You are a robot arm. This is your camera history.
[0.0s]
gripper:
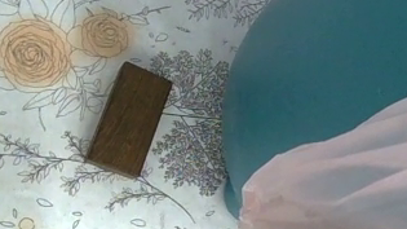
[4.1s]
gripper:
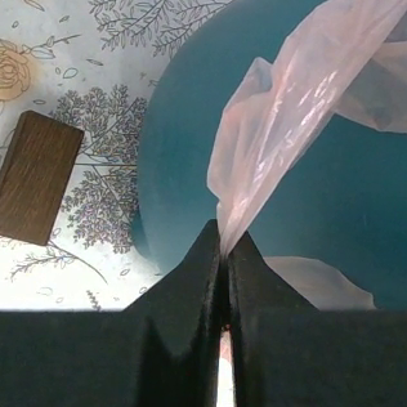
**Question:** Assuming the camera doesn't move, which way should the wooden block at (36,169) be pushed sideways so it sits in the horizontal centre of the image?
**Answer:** right

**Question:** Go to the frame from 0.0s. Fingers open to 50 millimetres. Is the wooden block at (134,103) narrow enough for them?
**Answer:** yes

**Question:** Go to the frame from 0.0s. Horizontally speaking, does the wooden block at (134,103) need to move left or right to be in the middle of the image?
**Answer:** right

